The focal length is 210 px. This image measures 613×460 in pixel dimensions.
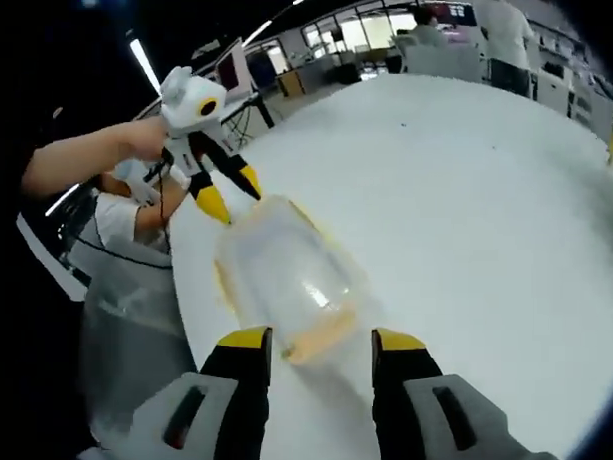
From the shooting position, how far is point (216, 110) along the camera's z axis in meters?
0.212

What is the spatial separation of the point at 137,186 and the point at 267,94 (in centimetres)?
528.4

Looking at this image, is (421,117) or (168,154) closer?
(168,154)

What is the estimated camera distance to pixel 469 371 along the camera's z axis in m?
0.113

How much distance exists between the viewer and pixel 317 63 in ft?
12.523

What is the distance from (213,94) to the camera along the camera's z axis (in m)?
0.190

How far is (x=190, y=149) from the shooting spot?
0.718 ft

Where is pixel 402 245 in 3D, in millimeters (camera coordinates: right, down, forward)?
(111, 18, 229)

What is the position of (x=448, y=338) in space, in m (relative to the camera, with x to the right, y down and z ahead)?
(0.130, 0.099, 0.144)

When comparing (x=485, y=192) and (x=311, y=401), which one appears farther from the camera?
(x=485, y=192)

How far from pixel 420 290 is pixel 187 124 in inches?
12.42

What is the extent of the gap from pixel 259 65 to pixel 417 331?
6.193m

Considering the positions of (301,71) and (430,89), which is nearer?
(430,89)

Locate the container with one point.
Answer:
(284, 278)

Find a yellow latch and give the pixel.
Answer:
(318, 340)

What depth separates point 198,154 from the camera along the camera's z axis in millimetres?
257

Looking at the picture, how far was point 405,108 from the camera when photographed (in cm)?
47.2

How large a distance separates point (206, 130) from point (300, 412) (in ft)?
1.153

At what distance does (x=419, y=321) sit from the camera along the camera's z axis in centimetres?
16.8
